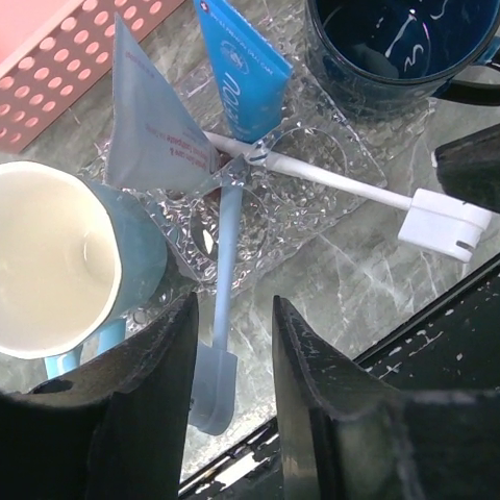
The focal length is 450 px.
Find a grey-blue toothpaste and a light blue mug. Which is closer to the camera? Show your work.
Grey-blue toothpaste: pixel (152, 129), depth ≈ 16.1 cm
Light blue mug: pixel (27, 260), depth ≈ 22.4 cm
Depths: 16.1 < 22.4
Closer: grey-blue toothpaste
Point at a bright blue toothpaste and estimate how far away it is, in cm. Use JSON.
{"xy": [246, 67], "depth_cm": 15.7}
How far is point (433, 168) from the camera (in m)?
0.289
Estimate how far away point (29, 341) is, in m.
0.192
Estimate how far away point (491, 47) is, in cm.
20.6
